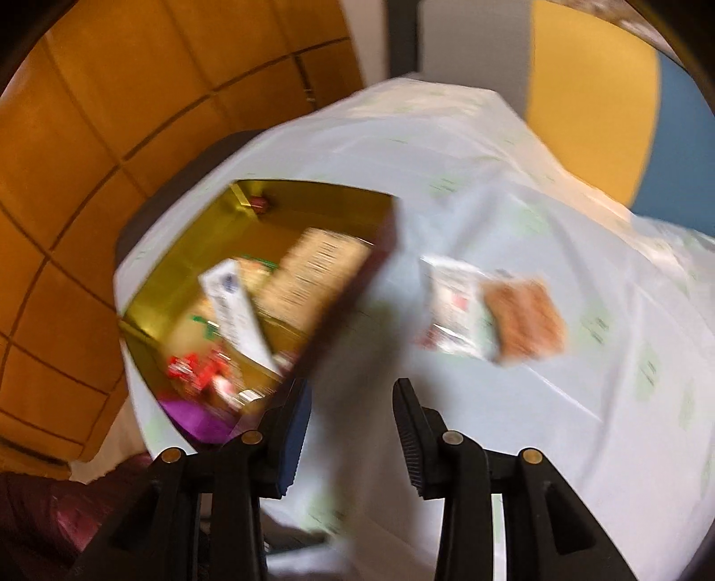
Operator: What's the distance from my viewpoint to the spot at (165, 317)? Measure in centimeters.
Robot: 32.9 cm
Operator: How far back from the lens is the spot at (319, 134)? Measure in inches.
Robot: 18.5 in
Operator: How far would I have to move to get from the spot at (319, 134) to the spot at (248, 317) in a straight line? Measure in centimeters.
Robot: 43.0 cm
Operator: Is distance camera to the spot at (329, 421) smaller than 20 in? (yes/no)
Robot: yes
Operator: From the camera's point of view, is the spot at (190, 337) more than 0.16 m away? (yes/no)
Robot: yes
